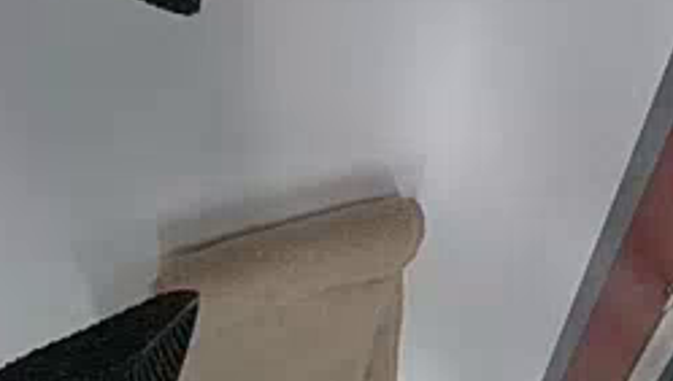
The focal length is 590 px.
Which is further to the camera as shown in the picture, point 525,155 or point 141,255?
point 525,155

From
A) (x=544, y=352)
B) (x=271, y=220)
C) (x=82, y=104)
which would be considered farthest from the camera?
(x=544, y=352)

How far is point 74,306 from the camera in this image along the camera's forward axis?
355mm

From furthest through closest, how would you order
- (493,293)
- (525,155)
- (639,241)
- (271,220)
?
(639,241) → (493,293) → (525,155) → (271,220)

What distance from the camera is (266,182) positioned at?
358mm

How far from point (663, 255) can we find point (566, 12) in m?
2.94

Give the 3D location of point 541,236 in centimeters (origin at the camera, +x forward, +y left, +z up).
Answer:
(54.3, -19.7, -4.5)

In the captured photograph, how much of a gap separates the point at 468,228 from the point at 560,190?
0.328 ft

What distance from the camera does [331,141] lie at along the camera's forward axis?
36.1 centimetres

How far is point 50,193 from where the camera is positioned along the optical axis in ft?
1.00

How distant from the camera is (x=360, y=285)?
1.440 feet

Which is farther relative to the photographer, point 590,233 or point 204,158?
point 590,233

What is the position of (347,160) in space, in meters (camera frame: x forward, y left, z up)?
(0.376, -0.008, 0.019)

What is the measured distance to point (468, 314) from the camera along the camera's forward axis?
0.57 meters

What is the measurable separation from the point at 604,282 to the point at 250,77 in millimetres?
2777

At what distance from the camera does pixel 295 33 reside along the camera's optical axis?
0.31 metres

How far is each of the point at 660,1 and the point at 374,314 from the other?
0.34 metres

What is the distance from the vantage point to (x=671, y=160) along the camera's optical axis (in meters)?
2.32

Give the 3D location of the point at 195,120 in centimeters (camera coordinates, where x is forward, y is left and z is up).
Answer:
(31.3, 7.1, 3.7)

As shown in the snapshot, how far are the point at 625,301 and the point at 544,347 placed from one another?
103.25 inches

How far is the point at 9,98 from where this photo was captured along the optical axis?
27.0 centimetres

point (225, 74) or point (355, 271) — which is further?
point (355, 271)

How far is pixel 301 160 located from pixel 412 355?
11.26 inches
